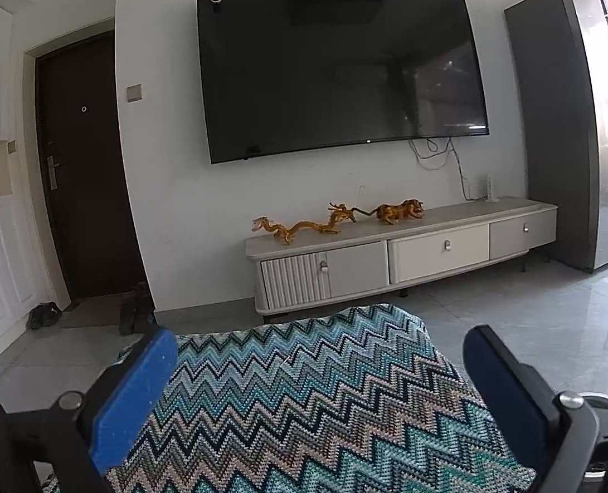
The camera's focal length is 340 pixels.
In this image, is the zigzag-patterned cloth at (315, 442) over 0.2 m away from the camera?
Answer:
Yes
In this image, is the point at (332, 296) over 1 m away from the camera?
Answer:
Yes
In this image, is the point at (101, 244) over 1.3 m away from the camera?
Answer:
Yes
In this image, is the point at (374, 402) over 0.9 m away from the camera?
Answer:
No
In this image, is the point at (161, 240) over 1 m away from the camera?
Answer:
Yes
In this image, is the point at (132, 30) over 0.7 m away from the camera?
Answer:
Yes
